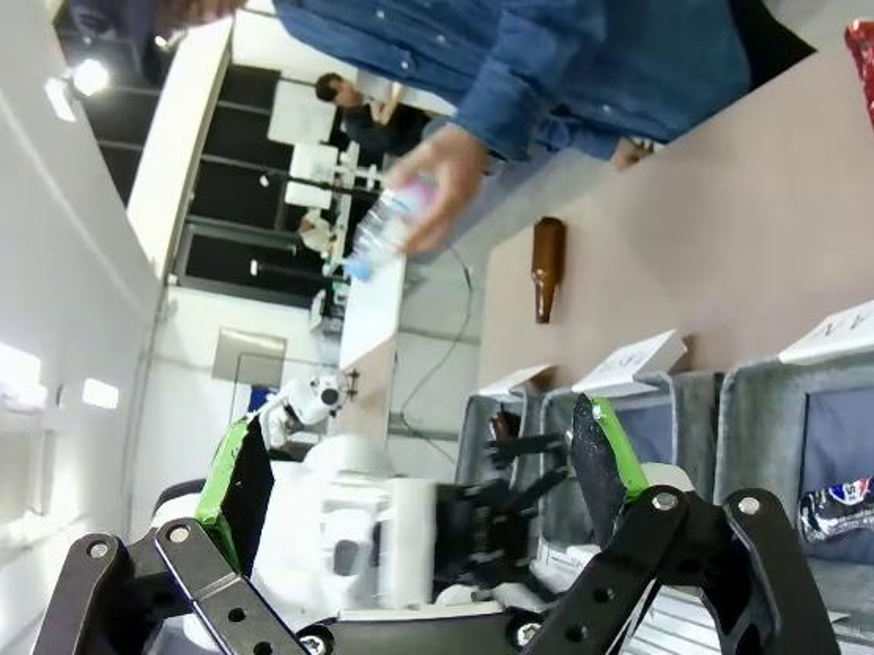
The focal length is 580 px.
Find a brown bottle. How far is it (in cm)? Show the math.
Location: (550, 230)
Opposite edges: (543, 323), (550, 218)
Span in pixels = sqrt((550 - 543)^2 + (323 - 218)^2) = 105 px
Actual span ≈ 19.1 cm
Depth = focal length * actual span / span in pixels = 580 * 19.1 / 105 = 105.5 cm
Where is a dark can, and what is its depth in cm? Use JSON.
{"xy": [862, 504], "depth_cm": 33.4}
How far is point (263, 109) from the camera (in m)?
6.431
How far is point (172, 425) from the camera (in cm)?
537.2
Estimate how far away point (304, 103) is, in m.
5.997
